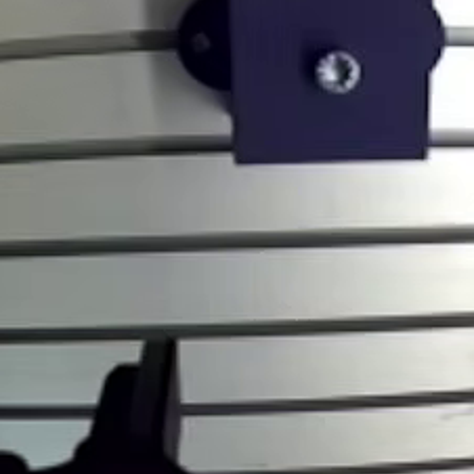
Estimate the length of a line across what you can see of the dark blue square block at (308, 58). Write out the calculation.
Real size ≈ 7.7 cm
Edge pixels: (232, 61), (440, 54)
Size in pixels = √((440 − 232)² + (61 − 54)²) = 208 px
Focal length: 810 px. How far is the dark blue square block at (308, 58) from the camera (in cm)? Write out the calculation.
Depth = focal length × real size / size in pixels = 810 × 7.7 / 208 = 30.0 cm
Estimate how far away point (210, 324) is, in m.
0.42
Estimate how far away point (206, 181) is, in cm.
38.0
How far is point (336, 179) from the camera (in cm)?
38.0
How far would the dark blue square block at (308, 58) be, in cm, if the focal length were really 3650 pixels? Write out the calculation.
Depth = focal length × real size / size in pixels = 3650 × 7.7 / 208 = 135.1 cm
